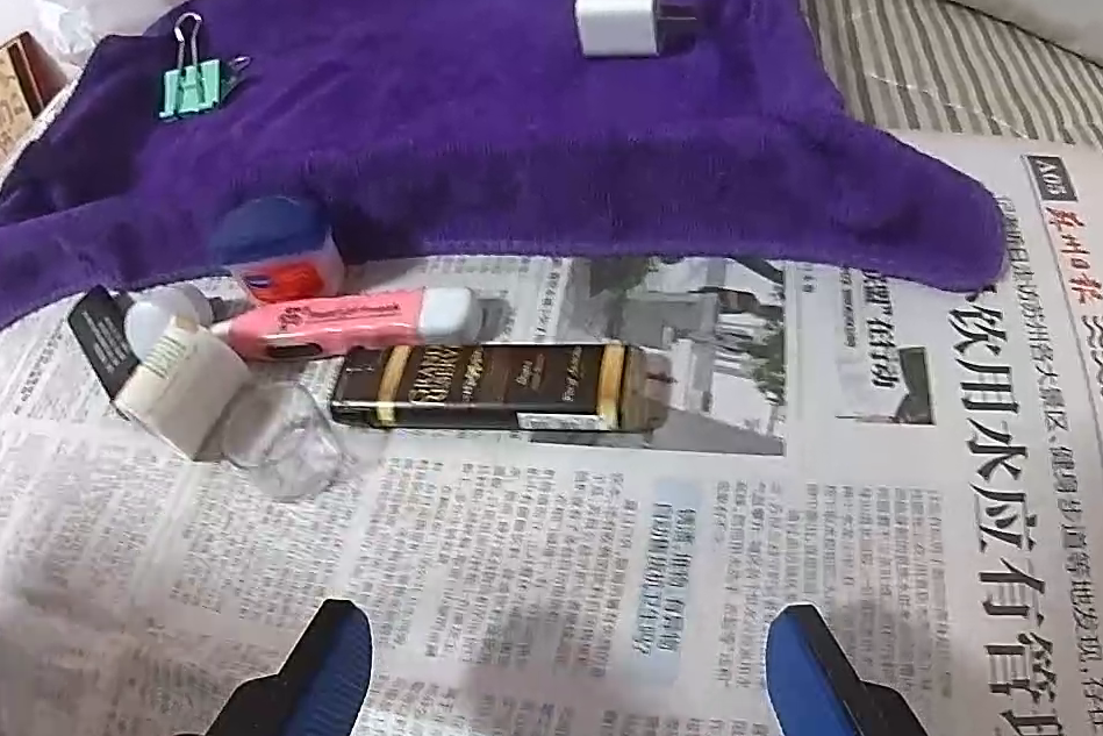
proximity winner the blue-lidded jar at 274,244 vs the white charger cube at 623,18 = blue-lidded jar
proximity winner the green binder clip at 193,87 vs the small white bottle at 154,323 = small white bottle
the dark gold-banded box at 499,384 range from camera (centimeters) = 17.0
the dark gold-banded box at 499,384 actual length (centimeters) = 8.3
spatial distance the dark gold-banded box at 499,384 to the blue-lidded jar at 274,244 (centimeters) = 8.1
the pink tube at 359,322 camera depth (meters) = 0.188
